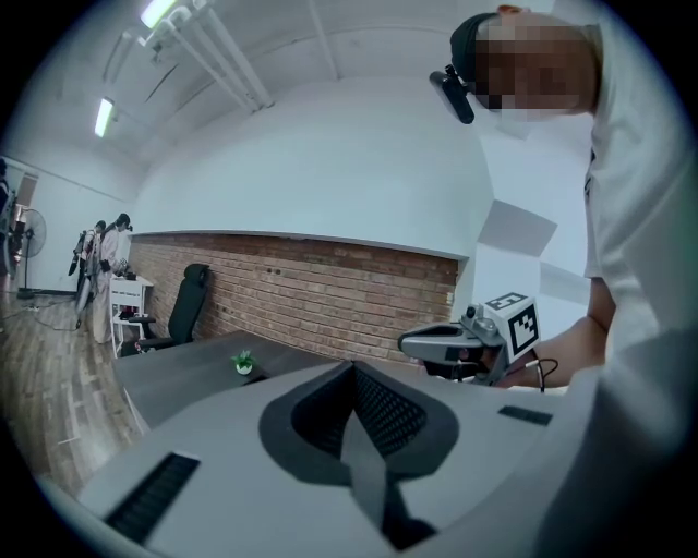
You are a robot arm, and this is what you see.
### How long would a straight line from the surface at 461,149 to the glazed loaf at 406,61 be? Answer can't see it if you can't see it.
can't see it

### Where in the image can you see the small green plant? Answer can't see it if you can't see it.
242,361

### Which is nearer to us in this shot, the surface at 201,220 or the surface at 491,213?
The surface at 491,213, I think.

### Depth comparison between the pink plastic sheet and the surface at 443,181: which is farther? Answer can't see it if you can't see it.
can't see it

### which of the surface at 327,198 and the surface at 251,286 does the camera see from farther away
The surface at 251,286.

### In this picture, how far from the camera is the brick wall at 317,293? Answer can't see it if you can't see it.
0.956 metres.

